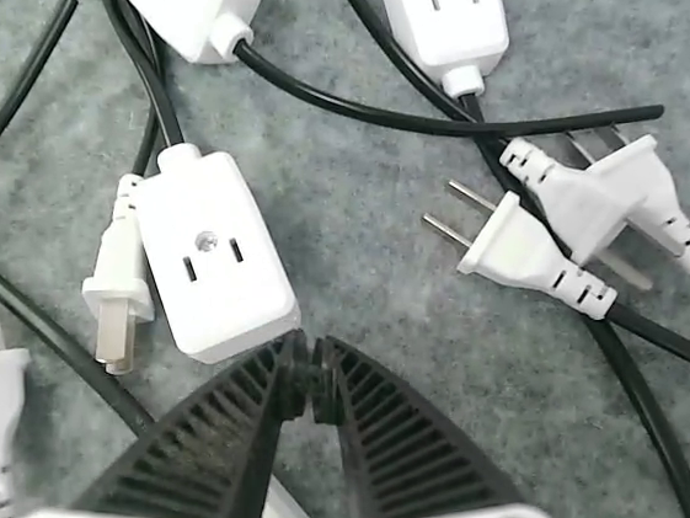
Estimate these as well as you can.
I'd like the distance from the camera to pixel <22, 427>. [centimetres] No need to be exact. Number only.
14
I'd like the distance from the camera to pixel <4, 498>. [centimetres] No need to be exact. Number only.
13
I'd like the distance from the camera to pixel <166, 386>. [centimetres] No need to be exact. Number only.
14
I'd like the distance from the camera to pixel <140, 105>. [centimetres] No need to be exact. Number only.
17
